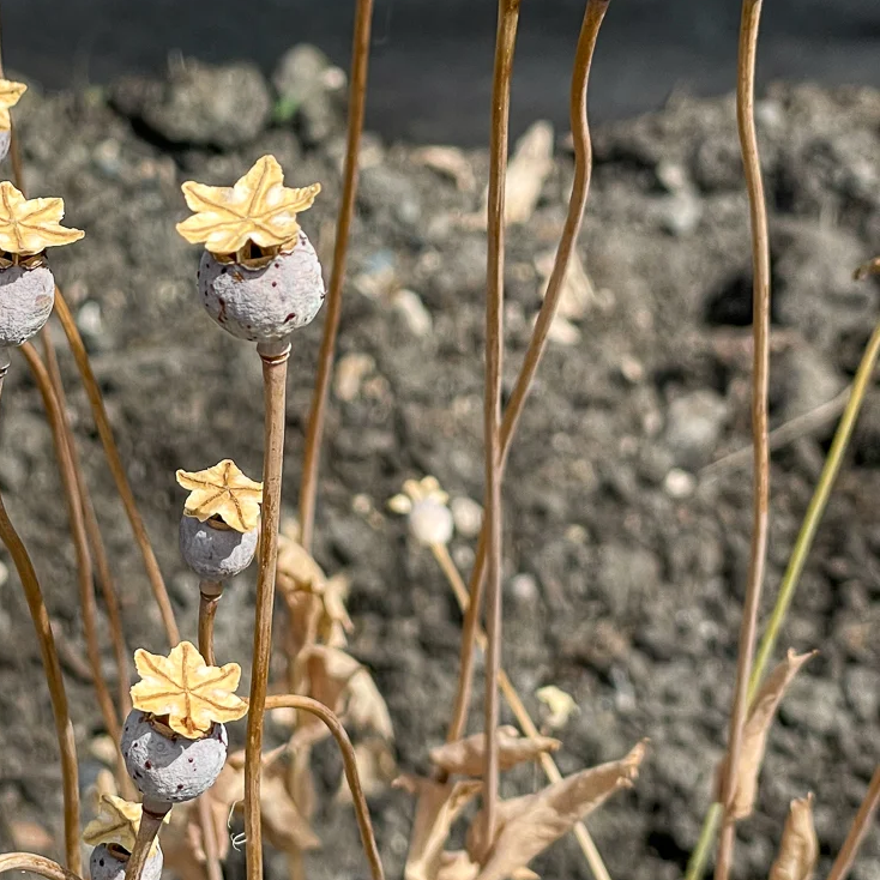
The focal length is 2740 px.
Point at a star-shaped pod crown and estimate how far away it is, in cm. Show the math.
Pixel: (246, 212)
Endpoints: (176, 229), (319, 194)
Size in the image = sqrt((319 - 176)^2 + (229 - 194)^2) = 147 px
Physical size: about 2.1 cm
Distance = focal length * physical size / size in the image = 2740 * 2.1 / 147 = 39.1 cm
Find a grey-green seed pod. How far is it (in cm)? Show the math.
Pixel: (263, 293)
Endpoints: (202, 299), (324, 284)
Size in the image = sqrt((324 - 202)^2 + (299 - 284)^2) = 123 px
Physical size: about 1.8 cm
Distance = focal length * physical size / size in the image = 2740 * 1.8 / 123 = 40.1 cm
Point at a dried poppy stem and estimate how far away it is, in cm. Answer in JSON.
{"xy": [758, 417], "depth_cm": 51.2}
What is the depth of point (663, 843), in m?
0.751
